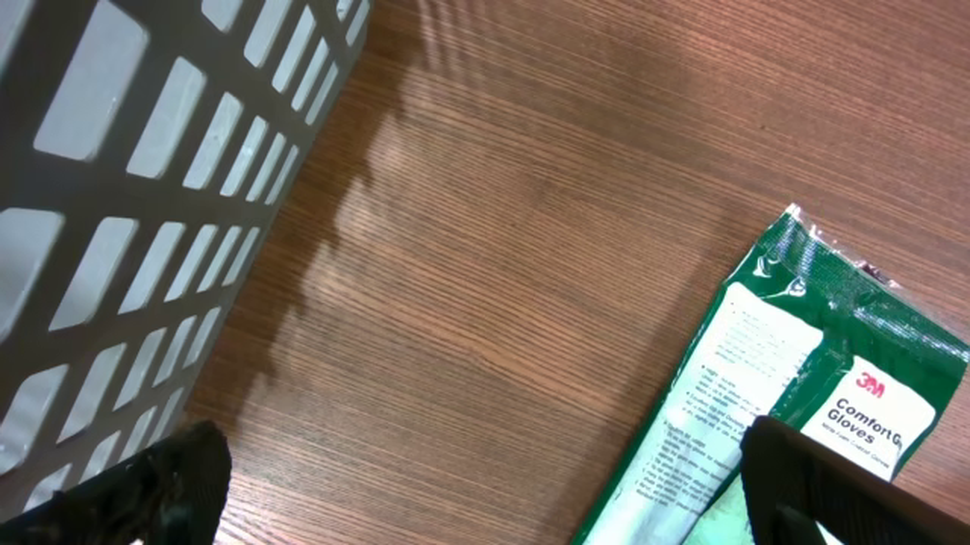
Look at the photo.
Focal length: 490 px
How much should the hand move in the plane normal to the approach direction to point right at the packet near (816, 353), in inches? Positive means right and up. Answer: [7, -3]
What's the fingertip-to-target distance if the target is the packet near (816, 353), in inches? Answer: 9
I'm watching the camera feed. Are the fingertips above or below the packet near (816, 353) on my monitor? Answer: below
